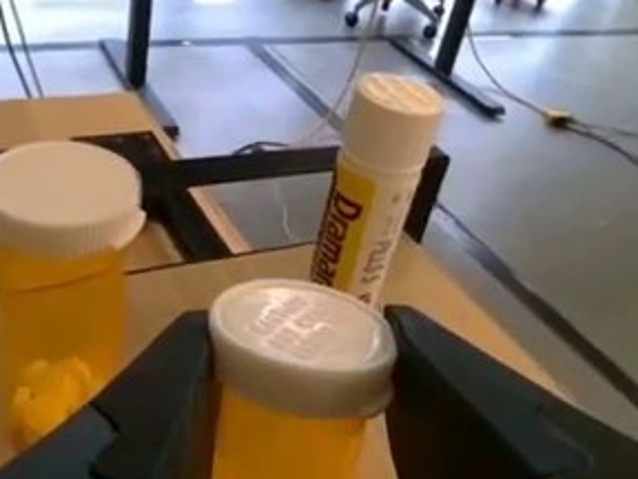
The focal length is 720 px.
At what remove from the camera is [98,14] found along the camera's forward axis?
302.1 centimetres

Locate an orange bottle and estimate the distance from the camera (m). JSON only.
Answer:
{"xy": [60, 291], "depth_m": 0.119}

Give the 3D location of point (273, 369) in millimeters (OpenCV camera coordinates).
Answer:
(-6, 16, 90)

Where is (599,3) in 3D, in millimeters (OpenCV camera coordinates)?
(1725, -1474, 4650)

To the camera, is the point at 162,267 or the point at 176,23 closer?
the point at 162,267

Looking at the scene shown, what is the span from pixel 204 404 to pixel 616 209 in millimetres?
2606

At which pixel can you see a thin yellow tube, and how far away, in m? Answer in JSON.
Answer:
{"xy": [375, 182], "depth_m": 0.148}

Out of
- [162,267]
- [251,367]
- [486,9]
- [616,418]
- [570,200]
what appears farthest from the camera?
[486,9]

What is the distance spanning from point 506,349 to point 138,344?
0.10 meters

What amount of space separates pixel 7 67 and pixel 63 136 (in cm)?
225.2

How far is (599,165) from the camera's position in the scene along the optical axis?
2.74m

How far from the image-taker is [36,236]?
110mm

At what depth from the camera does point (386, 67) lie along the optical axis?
3101 millimetres

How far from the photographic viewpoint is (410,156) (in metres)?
0.15

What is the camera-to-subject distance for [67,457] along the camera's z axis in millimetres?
62

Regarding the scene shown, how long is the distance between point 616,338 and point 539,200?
63.2 centimetres

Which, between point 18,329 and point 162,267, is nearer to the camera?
point 18,329

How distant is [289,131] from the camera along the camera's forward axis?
247.2cm

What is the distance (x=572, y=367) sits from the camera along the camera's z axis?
179.6 cm
